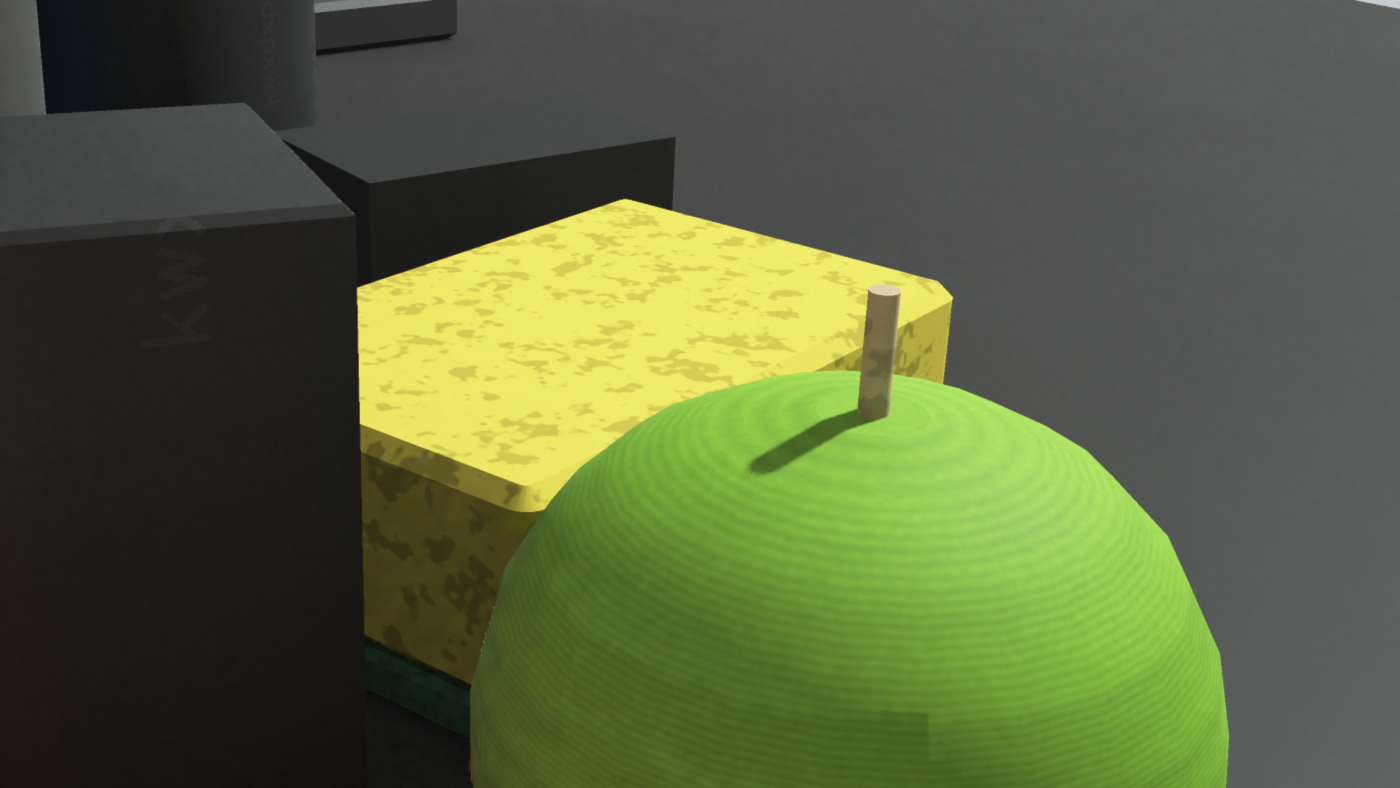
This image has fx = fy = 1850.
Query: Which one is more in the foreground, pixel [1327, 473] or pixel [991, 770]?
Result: Pixel [991, 770].
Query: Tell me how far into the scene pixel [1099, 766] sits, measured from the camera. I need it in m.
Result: Approximately 0.129m.
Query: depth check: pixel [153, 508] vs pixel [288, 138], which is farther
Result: Pixel [288, 138].
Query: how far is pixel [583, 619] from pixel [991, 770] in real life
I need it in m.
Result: Approximately 0.031m.
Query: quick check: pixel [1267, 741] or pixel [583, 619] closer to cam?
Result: Pixel [583, 619].
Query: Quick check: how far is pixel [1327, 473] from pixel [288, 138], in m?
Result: Approximately 0.172m.
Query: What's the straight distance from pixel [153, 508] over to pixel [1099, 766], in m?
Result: Approximately 0.072m.
